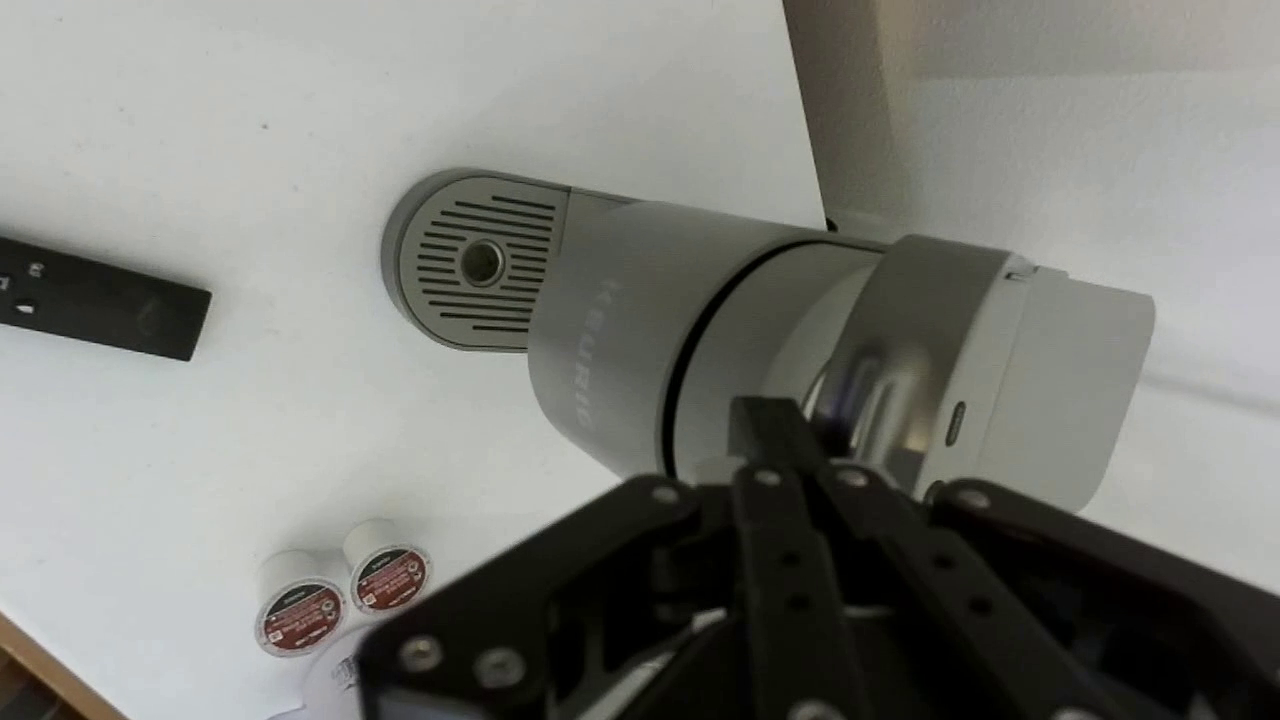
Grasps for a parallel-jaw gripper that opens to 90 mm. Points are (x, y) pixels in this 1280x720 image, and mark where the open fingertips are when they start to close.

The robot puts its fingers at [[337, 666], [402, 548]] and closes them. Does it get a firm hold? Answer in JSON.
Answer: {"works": false, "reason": "finger_hits_object"}

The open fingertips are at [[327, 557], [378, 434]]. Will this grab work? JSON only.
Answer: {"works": false, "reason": "finger_hits_object"}

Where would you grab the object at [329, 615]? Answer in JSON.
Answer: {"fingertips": [[238, 648], [328, 528]]}

